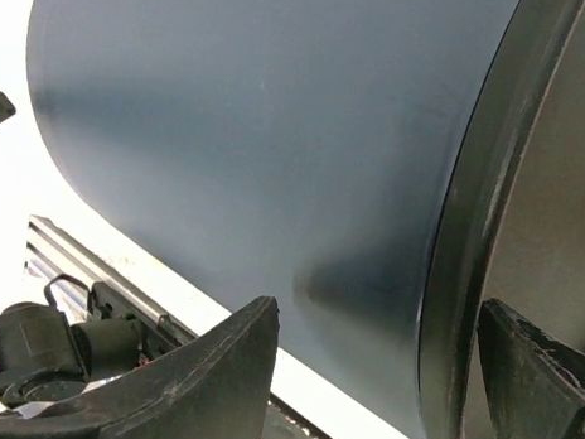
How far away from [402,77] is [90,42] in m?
0.129

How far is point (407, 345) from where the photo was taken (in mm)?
128

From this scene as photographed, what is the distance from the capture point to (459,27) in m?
0.109

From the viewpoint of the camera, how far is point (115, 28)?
0.191 m

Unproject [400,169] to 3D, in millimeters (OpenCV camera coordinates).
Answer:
(24, -11, 119)

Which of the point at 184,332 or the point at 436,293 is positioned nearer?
the point at 436,293

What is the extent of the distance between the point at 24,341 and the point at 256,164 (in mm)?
451

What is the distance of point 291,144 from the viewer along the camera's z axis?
14.0cm

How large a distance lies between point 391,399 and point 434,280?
4.4 cm

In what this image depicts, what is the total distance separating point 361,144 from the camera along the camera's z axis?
4.94 inches

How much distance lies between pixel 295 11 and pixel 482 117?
58mm

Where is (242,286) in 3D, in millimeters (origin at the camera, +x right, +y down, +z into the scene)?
(-15, 21, 175)

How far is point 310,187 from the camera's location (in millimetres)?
138

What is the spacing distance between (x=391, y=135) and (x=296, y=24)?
40mm

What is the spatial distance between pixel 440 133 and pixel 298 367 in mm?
379

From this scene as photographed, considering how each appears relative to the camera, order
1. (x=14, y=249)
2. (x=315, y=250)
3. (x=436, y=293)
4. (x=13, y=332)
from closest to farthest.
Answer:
1. (x=436, y=293)
2. (x=315, y=250)
3. (x=13, y=332)
4. (x=14, y=249)

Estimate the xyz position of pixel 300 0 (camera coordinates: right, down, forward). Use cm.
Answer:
(0.3, -5.3, 13.6)

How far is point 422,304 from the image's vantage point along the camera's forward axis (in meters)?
0.121

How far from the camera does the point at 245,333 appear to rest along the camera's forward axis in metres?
0.116

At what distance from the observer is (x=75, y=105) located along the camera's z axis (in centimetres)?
21.4

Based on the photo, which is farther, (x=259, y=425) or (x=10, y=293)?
(x=10, y=293)

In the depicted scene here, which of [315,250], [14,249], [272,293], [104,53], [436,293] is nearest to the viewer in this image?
[436,293]

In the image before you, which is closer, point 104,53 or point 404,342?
point 404,342
